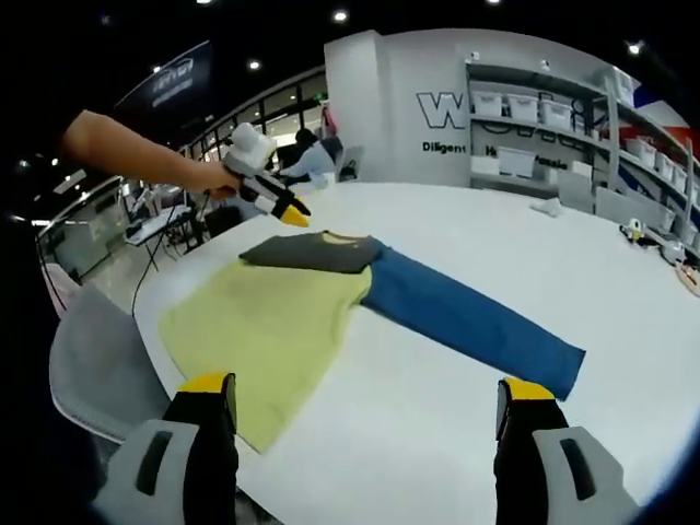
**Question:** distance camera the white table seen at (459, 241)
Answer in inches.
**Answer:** 18.7 inches

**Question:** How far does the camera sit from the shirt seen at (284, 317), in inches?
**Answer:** 12.4 inches

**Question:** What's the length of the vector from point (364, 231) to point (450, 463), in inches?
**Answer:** 20.1 inches

